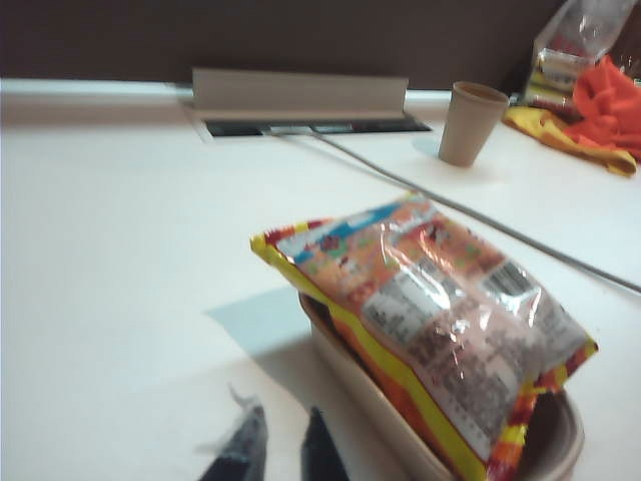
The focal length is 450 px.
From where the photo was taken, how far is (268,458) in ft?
0.840

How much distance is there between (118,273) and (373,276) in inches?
8.20

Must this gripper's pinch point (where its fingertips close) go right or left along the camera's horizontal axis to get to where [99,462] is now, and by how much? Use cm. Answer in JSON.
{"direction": "left", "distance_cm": 11.0}

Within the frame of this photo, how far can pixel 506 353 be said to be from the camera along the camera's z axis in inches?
9.10

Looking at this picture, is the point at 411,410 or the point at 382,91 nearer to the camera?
the point at 411,410

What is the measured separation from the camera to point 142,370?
0.937 feet

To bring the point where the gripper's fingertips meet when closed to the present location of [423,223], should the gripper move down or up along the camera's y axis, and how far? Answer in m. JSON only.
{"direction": "up", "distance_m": 0.049}

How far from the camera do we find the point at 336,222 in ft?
0.974

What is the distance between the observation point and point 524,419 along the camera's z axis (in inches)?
8.93

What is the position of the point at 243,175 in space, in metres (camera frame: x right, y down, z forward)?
(-0.096, -0.074, 0.512)

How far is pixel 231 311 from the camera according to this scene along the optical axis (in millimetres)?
341

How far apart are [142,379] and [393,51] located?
663 mm

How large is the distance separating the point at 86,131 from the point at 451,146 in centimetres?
46.6

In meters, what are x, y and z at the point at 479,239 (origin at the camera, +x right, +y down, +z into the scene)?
(0.092, -0.001, 0.280)

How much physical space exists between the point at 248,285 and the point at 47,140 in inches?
11.87

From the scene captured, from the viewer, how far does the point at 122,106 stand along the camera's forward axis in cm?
59.6

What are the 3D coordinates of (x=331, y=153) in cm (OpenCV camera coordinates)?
(0.3, -11.8, 60.7)

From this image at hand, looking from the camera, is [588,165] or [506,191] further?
[588,165]

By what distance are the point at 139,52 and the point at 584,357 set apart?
594 millimetres

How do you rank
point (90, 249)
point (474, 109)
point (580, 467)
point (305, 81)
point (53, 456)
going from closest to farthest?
point (53, 456)
point (580, 467)
point (90, 249)
point (474, 109)
point (305, 81)

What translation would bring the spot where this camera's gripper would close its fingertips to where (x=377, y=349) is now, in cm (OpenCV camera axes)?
(3.5, 2.0, 15.2)

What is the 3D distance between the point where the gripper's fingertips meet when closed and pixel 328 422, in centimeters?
20.1

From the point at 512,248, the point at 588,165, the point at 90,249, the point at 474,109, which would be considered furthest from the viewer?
the point at 588,165

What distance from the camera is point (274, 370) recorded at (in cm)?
30.5

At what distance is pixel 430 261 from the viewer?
0.268 m

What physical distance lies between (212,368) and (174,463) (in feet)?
0.212

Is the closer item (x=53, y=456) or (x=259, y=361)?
(x=53, y=456)
